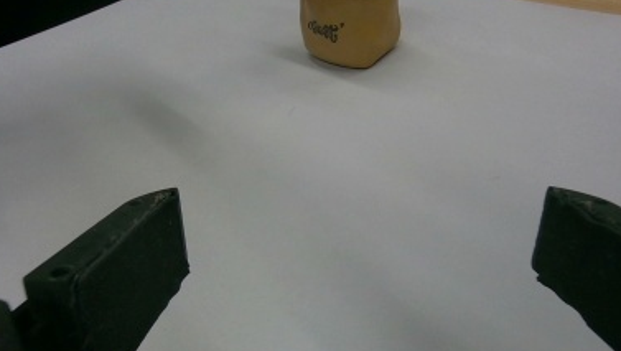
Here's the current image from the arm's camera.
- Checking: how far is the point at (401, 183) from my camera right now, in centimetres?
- 20.1 cm
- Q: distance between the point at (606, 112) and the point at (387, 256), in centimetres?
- 16.7 cm
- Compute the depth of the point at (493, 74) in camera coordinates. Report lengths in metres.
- 0.257 m
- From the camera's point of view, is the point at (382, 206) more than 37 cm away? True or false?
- False
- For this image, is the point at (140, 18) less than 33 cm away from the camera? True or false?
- False
